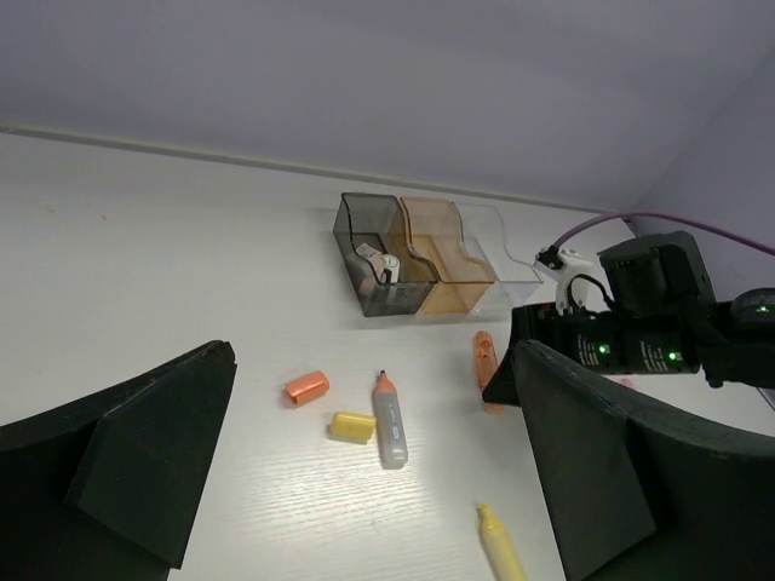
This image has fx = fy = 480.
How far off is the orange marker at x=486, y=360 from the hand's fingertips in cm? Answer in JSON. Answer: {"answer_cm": 44.4}
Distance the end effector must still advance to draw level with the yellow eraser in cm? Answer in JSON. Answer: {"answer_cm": 10.5}
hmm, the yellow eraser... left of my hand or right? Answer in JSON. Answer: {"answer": "left"}
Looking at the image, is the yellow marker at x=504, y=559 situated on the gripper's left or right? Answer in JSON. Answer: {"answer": "right"}
